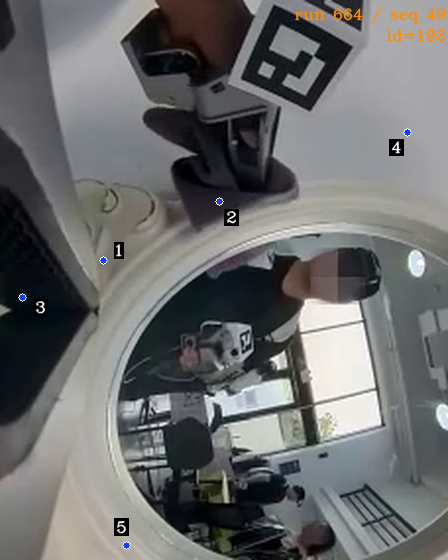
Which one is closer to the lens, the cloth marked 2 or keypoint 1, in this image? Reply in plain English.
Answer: The cloth marked 2 is nearer the lens.
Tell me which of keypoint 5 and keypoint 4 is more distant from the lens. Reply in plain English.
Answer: Looks like keypoint 4.
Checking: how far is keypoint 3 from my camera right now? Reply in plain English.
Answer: Estimated at 9.7 cm.
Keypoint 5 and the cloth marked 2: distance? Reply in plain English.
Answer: About 37.9 cm, straight-line.
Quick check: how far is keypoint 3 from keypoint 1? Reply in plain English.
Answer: Estimated: 24.3 cm.
